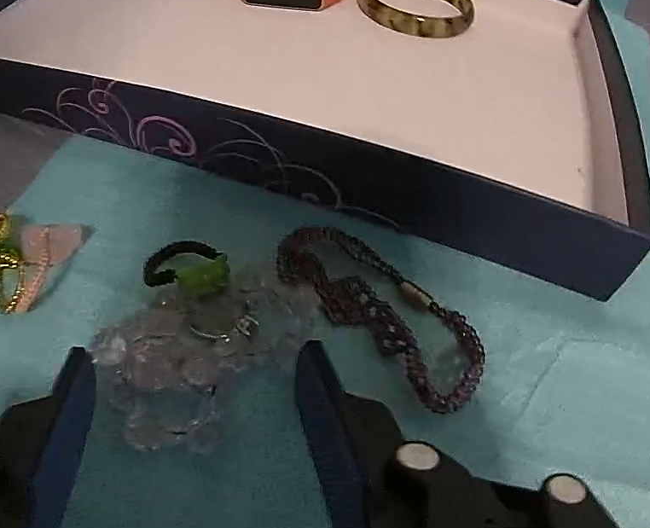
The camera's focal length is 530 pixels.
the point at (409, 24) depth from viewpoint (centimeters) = 23
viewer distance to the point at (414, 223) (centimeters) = 16
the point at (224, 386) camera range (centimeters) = 13
